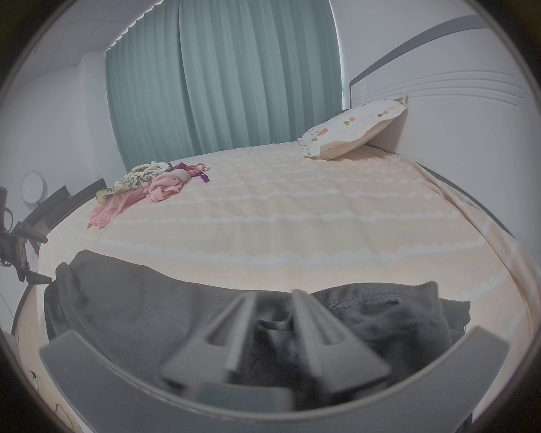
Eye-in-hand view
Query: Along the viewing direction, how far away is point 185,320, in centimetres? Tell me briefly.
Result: The camera is 9.0 cm from point 185,320.
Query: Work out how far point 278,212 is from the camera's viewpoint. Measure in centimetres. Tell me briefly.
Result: The camera is 22.9 cm from point 278,212.
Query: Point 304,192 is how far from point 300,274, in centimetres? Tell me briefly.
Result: roughly 18.0 cm
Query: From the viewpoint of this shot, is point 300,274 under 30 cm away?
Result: Yes
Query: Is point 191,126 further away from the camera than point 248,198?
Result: Yes
